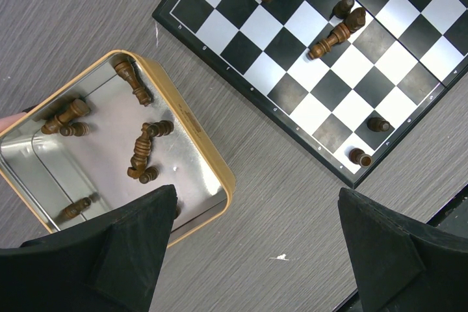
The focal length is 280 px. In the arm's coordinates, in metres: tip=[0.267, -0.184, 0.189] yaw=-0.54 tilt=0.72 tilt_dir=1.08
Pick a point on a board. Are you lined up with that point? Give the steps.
Board: pixel (384, 75)
Spot straight below the gripper: (264, 150)
Offset right in the picture ≈ 0.124 m
Offset up in the picture ≈ 0.080 m
Picture right, in the arm's axes = (cos(yaw), sin(yaw)) = (cos(-0.54), sin(-0.54)) = (0.858, -0.514)
Picture up, in the arm's axes = (-sin(yaw), cos(yaw)) = (0.514, 0.858)
Move = offset right * picture right + offset up * picture up = 0.124 * (0.858, -0.514) + 0.080 * (0.514, 0.858) = (0.148, 0.005) m
Target = tip + move = (0.267, -0.184) + (0.148, 0.005) = (0.415, -0.179) m
Length of the move = sqrt(0.148^2 + 0.005^2) = 0.148 m
Lined up (within 0.02 m)? 0.148 >= 0.02, so no
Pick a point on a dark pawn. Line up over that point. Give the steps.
Dark pawn: pixel (379, 126)
Spot straight below the gripper: (264, 150)
Offset right in the picture ≈ 0.114 m
Offset up in the picture ≈ 0.029 m
Picture right, in the arm's axes = (cos(yaw), sin(yaw)) = (cos(-0.54), sin(-0.54)) = (0.858, -0.514)
Picture up, in the arm's axes = (-sin(yaw), cos(yaw)) = (0.514, 0.858)
Move = offset right * picture right + offset up * picture up = 0.114 * (0.858, -0.514) + 0.029 * (0.514, 0.858) = (0.113, -0.034) m
Target = tip + move = (0.267, -0.184) + (0.113, -0.034) = (0.380, -0.218) m
Length of the move = sqrt(0.113^2 + (-0.034)^2) = 0.118 m
Already lined up (within 0.02 m)? 0.118 >= 0.02, so no
